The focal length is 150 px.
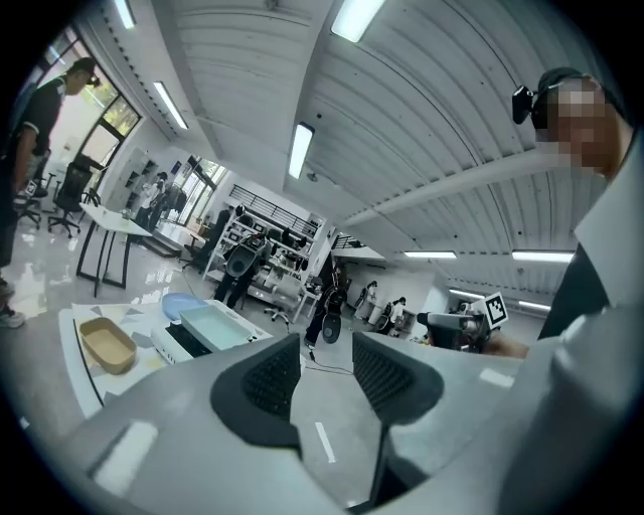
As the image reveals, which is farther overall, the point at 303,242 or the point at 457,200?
the point at 303,242

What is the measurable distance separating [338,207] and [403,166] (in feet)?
6.853

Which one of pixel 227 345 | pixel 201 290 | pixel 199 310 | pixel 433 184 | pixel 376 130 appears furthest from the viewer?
pixel 201 290

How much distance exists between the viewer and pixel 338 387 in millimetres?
1614

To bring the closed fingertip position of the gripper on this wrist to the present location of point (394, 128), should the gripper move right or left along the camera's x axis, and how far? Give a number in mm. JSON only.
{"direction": "right", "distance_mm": 729}

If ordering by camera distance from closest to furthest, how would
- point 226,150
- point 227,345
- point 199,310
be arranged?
1. point 227,345
2. point 199,310
3. point 226,150

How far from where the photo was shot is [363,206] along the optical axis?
10.093 feet

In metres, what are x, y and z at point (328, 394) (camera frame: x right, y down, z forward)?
(0.039, 1.520, 1.411)

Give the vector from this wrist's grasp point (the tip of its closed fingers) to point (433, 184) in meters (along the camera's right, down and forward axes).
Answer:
(1.388, -1.052, 1.497)

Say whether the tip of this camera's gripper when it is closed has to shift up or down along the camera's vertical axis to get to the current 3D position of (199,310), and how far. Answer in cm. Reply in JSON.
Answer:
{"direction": "down", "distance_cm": 10.8}

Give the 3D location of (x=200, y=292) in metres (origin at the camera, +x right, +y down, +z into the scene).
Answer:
(-2.140, 0.528, 2.178)

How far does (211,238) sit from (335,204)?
291.8 cm

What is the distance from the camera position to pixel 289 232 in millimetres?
3236

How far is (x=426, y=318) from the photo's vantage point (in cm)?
25.2

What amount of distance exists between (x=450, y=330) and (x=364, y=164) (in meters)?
2.337

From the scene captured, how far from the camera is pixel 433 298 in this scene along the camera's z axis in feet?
14.219

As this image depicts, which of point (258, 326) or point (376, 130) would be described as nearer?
point (376, 130)

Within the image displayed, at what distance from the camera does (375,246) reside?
4.478 meters

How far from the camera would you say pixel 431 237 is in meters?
2.877

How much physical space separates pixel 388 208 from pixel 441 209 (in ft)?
2.838

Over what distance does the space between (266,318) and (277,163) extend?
9.961ft

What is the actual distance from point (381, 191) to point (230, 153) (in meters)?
3.517

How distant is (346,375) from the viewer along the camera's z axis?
197.1cm

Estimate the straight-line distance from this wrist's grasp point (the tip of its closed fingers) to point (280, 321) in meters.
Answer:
3.033

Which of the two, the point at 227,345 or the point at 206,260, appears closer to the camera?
the point at 227,345

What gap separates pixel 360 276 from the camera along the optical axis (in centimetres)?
632.3

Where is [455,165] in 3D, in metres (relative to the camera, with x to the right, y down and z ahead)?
(1.454, -1.077, 1.223)
